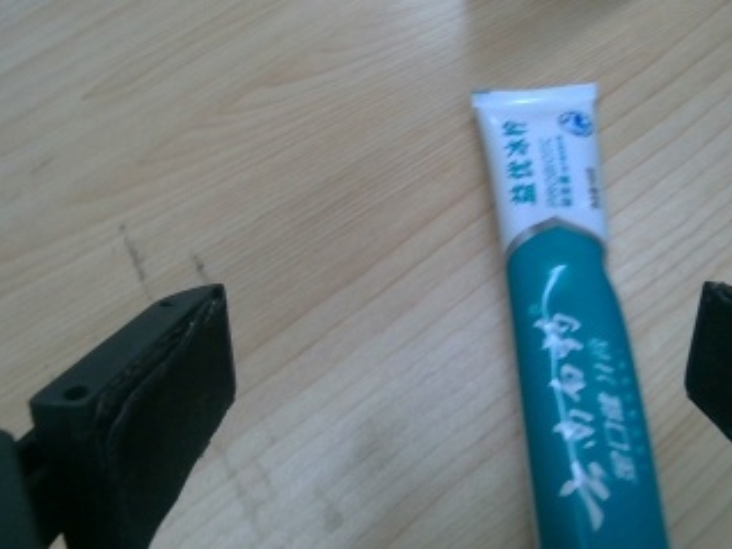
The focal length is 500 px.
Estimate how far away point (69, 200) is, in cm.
20.9
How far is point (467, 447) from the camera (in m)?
0.150
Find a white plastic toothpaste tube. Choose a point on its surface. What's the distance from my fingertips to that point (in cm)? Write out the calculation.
Where the fingertips would meet: at (447, 307), depth ≈ 11.4 cm
White plastic toothpaste tube: at (591, 463), depth ≈ 12.1 cm
Forward = object depth − fingertip depth = 12.1 − 11.4 = 0.7 cm
Right of the fingertips ≈ 3.6 cm
Down from the fingertips ≈ 3.9 cm
Straight-line distance = √(forward² + right² + down²) = √(0.7² + 3.6² + 3.9²) = 5.4 cm
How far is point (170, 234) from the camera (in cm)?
19.5
